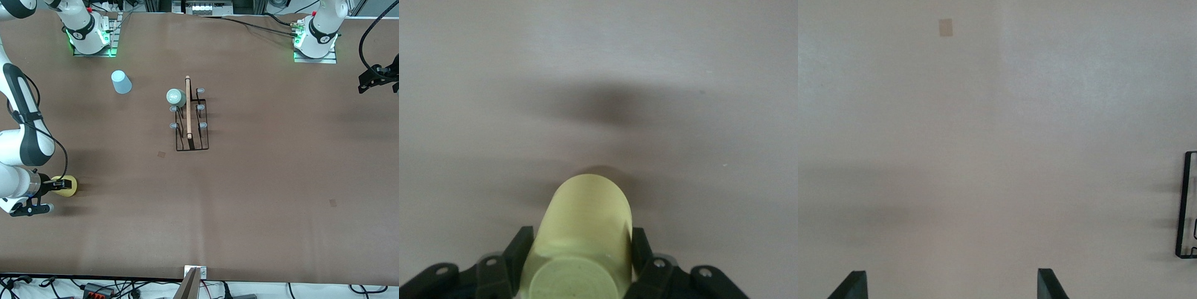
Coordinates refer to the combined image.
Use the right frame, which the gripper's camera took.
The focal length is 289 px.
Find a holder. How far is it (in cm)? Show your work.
Pixel: (1192, 208)
Endpoints: (1190, 151), (1190, 258)
Span in pixels = 258 − 151 = 107 px
Actual span ≈ 22.6 cm
Depth = focal length × actual span ÷ span in pixels = 289 × 22.6 ÷ 107 = 61.0 cm
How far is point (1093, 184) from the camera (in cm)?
57.4
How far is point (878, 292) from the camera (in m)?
0.614
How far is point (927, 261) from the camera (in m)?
0.602
